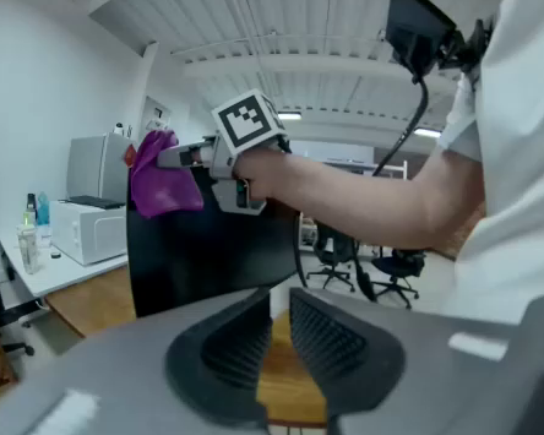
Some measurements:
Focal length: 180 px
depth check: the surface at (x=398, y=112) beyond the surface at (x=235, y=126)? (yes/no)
yes
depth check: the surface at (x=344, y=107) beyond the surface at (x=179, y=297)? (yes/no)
yes
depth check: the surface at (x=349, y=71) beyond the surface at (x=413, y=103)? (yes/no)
no
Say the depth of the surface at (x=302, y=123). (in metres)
3.32
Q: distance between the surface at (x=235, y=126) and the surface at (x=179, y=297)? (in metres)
0.34
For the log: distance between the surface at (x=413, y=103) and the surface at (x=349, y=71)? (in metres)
1.52
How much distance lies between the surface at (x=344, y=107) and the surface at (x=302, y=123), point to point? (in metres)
0.87
